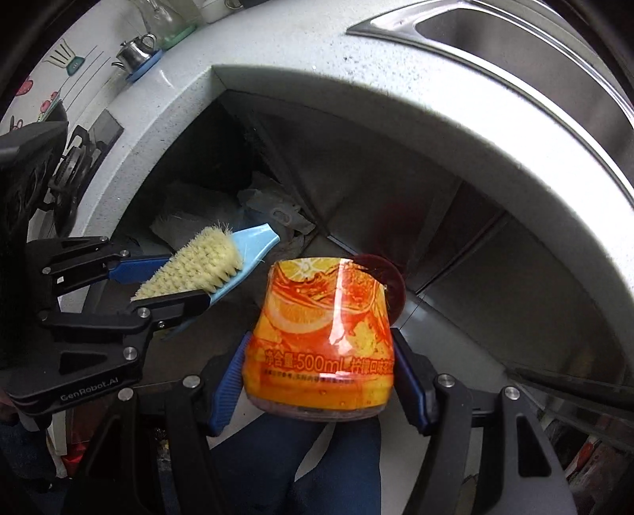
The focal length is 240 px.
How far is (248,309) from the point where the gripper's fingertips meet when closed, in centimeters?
73.6

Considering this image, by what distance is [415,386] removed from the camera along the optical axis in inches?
2.84

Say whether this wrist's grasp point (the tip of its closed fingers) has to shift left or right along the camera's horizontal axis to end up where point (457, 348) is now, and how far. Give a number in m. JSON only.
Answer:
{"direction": "right", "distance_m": 0.529}

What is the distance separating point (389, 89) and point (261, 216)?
1.830 ft

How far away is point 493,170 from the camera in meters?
0.13

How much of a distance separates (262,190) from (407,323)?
66.5cm

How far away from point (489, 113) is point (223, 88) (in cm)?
27.4

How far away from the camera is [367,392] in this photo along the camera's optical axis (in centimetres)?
7.9

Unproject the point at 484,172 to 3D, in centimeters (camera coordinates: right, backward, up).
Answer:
(12.0, -13.5, 7.2)

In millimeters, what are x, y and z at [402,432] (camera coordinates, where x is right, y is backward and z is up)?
(328, -754, -630)

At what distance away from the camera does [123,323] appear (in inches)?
3.57

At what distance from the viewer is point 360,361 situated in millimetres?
81

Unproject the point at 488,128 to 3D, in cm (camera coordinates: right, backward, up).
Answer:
(11.0, -10.7, 9.2)

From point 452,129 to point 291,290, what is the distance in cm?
14.4

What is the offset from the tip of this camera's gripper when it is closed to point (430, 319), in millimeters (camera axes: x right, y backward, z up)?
(416, -689, -143)

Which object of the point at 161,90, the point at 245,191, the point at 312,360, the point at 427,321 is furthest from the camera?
the point at 427,321

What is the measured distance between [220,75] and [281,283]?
0.27 metres

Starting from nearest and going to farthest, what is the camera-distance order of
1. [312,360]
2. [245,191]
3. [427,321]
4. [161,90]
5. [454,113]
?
[312,360]
[454,113]
[161,90]
[245,191]
[427,321]

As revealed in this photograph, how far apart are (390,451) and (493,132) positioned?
104.3 cm

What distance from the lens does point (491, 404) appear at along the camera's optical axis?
61 mm

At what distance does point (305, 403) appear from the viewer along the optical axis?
0.08 m

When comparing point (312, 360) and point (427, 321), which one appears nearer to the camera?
point (312, 360)

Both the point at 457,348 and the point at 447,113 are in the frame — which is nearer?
the point at 447,113

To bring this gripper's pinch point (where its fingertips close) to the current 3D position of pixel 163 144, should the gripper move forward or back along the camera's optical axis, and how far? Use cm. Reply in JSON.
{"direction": "forward", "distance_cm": 6.7}

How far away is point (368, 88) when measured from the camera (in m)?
0.14

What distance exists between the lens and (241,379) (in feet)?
0.30

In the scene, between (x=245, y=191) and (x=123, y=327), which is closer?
(x=123, y=327)
